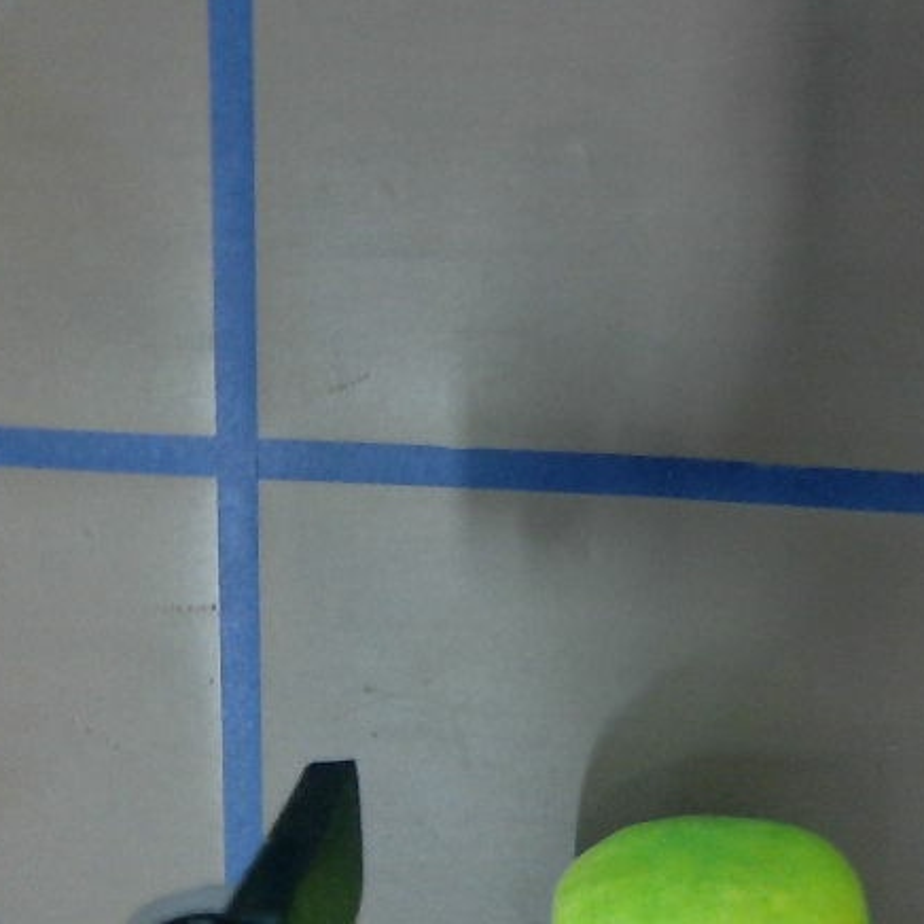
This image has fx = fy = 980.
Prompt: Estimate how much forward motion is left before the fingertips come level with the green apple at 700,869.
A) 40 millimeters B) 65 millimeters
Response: A)

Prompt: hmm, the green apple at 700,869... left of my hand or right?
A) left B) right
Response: B)

